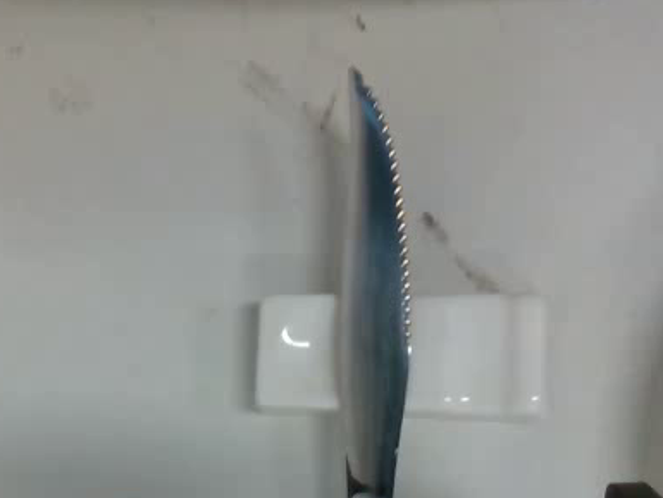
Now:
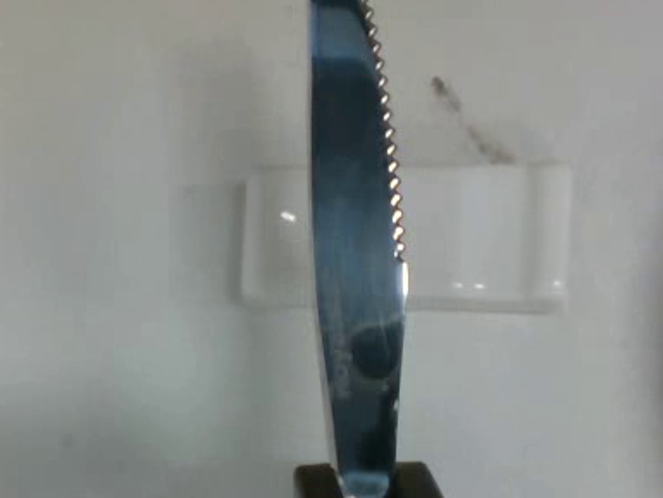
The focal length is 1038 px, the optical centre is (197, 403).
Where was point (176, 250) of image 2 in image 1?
[198, 364]
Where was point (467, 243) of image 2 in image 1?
[454, 364]
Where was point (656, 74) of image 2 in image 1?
[623, 209]
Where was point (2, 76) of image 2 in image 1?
[43, 212]
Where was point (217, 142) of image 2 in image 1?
[233, 268]
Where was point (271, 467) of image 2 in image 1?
out of view
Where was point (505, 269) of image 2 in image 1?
[488, 387]
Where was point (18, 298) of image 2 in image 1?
[57, 407]
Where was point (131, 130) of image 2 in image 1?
[157, 258]
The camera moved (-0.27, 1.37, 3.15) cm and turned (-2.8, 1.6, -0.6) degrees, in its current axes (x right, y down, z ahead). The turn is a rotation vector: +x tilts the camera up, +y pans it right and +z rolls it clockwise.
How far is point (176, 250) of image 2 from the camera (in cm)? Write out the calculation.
Same point in image 1: (198, 364)
Lens distortion: small
With the camera's turn undone = (198, 364) rotated by (2.8, -1.6, 0.6) degrees = (170, 313)
Shift in y = 313 - 250 = 63 px
Pixels from centre = 313 - 403 = -90 px
Depth = (focal length * move down - pixels from centre * move ahead) / shift = (1038 * 1.37 - (-90) * 3.15) / 63 = (1422.06 - (-283.5)) / 63 = 1705.56 / 63 = 27.1 cm
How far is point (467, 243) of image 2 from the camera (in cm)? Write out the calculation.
Same point in image 1: (454, 364)
Lens distortion: small
With the camera's turn undone = (454, 364) rotated by (2.8, -1.6, 0.6) degrees = (425, 316)
Shift in y = 316 - 243 = 73 px
Pixels from centre = 316 - 403 = -87 px
Depth = (focal length * move down - pixels from centre * move ahead) / shift = (1038 * 1.37 - (-87) * 3.15) / 73 = (1422.06 - (-274.05)) / 73 = 1696.11 / 73 = 23.2 cm
